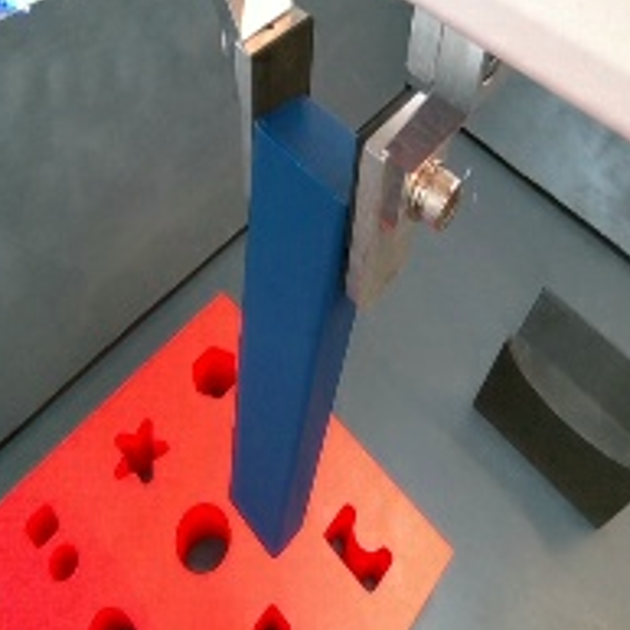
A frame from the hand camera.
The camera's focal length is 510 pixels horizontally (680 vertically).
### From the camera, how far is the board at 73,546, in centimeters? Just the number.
31.6

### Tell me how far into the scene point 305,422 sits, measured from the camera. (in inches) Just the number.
7.1

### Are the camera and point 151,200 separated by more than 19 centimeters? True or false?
true

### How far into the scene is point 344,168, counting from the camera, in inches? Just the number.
5.4

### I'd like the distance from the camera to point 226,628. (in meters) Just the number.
0.302

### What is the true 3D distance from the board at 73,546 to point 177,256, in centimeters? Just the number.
21.8

